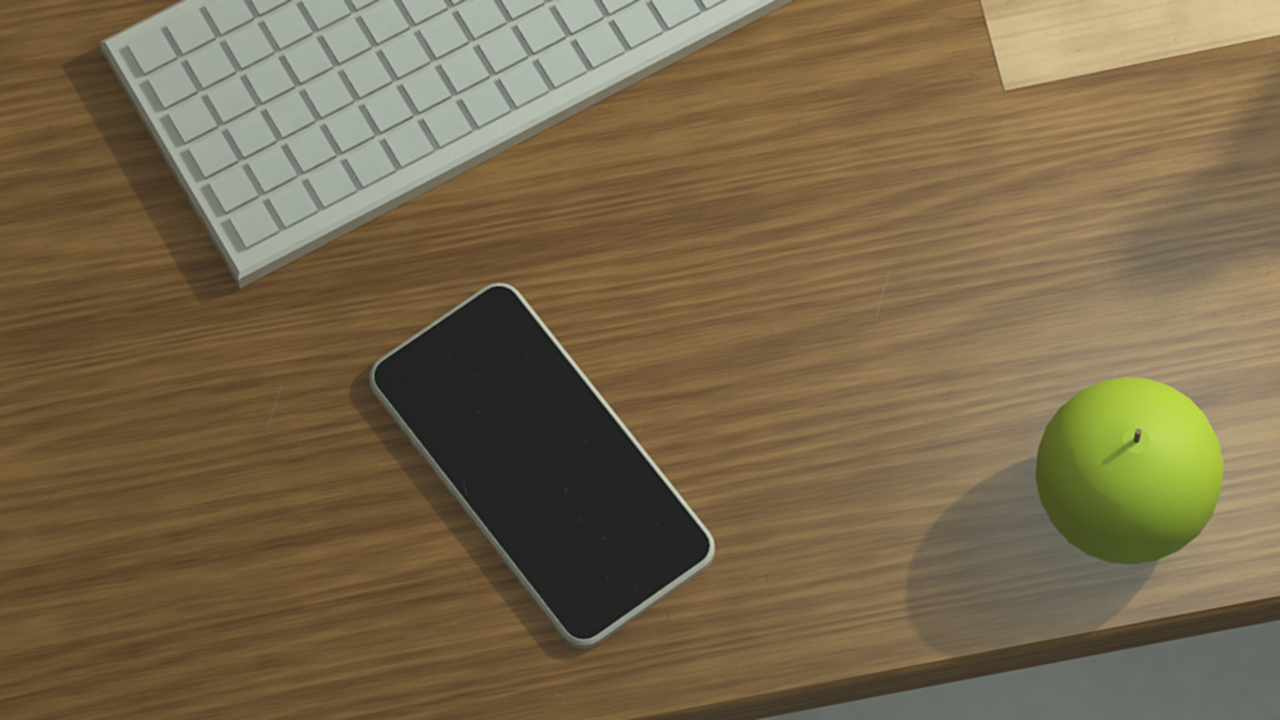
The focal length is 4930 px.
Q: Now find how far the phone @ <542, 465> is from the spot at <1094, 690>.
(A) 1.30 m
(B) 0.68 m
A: B
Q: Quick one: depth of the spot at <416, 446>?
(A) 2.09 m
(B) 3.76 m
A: A
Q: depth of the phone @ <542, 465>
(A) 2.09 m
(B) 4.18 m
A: A
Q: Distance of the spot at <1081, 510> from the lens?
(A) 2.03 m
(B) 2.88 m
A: A
